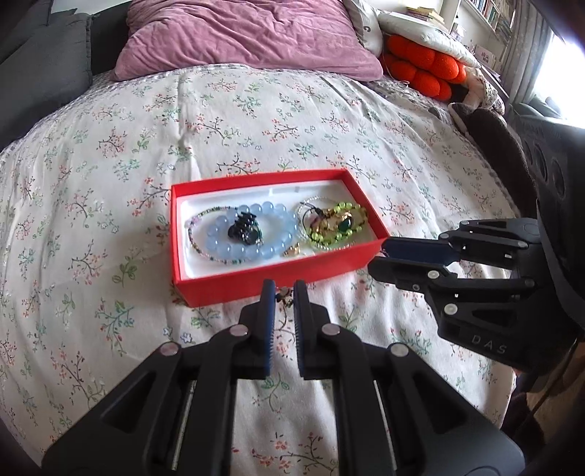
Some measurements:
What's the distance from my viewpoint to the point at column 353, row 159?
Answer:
About 320 millimeters from the camera.
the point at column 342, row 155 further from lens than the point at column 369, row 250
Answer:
yes
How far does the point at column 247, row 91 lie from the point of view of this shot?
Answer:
I'd estimate 337 millimeters.
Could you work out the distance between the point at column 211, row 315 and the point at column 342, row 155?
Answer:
Just about 278 millimeters.
